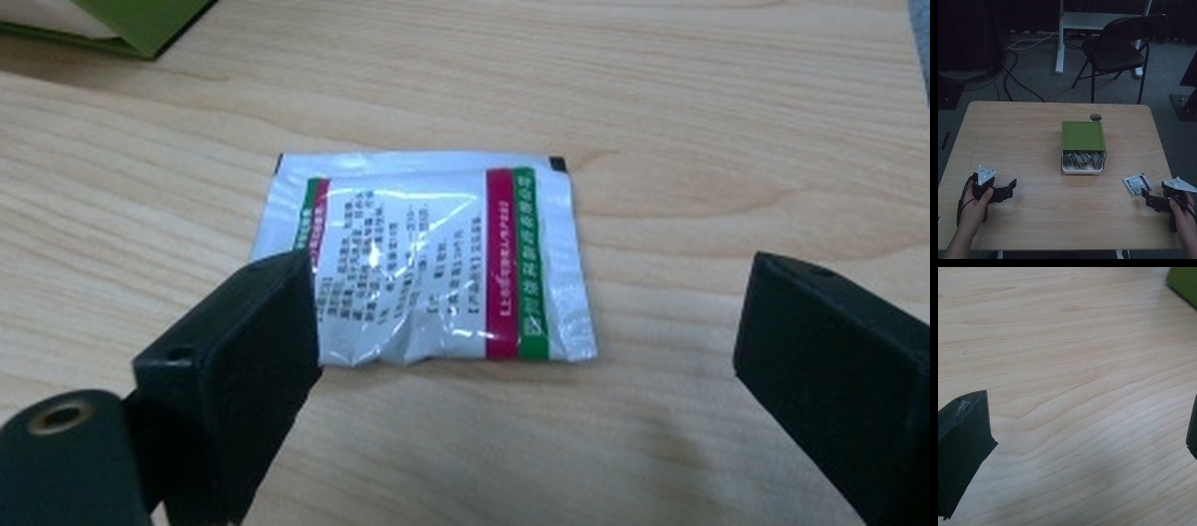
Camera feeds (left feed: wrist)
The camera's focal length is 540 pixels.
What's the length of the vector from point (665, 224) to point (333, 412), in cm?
10

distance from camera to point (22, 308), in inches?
6

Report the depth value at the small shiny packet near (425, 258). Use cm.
13

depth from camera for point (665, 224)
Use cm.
14

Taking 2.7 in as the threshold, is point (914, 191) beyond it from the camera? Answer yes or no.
yes

